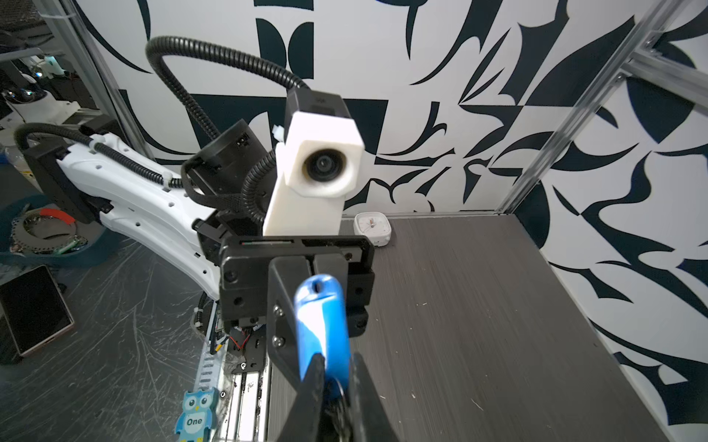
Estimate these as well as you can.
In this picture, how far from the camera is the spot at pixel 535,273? 642 mm
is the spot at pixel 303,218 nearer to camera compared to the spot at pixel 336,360 no
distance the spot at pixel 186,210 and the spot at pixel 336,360 253 mm
